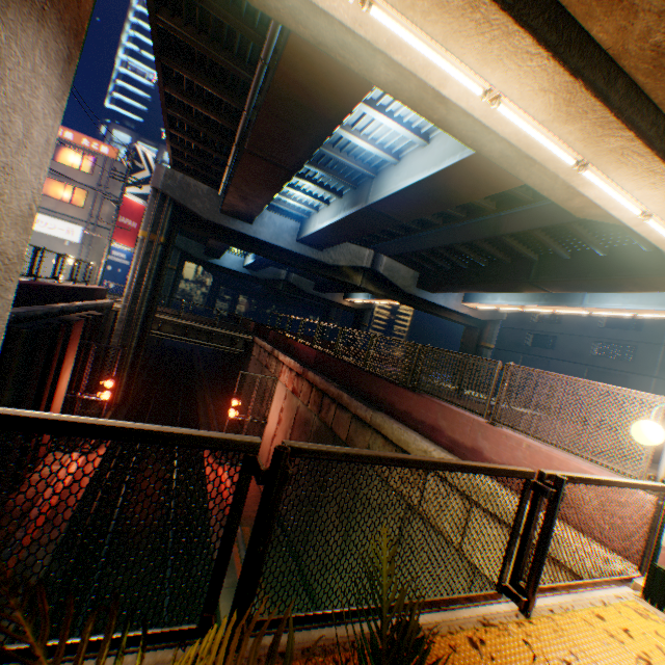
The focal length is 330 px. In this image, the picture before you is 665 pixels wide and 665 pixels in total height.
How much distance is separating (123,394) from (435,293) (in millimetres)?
25365

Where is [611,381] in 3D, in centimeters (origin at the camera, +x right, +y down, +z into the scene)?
(2735, 484, 3259)

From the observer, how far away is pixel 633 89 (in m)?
5.20

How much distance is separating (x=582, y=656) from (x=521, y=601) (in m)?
0.45

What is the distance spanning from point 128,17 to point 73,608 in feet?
251

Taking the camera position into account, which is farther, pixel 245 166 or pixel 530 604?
pixel 245 166

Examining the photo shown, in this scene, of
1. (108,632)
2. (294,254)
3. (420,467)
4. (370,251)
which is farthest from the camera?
(370,251)

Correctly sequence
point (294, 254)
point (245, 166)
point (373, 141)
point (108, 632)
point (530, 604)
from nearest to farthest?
point (108, 632), point (530, 604), point (373, 141), point (245, 166), point (294, 254)

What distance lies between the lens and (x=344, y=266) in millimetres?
26078

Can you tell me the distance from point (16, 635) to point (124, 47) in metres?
74.2

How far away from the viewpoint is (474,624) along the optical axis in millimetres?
2531

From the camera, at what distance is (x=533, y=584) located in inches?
110

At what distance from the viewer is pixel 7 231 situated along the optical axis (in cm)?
321

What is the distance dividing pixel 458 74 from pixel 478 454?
647 centimetres

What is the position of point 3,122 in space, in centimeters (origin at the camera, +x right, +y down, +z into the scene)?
(-271, -173, 274)

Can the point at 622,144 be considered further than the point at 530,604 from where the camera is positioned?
Yes

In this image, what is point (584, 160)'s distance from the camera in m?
6.18

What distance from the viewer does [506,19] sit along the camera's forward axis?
13.6ft

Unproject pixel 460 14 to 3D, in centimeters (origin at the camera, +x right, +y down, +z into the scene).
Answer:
(163, -404, 422)

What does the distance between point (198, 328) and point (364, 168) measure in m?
17.0

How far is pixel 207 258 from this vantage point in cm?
4603

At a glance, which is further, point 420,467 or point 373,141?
point 373,141

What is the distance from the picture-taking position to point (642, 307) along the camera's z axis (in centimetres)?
1866
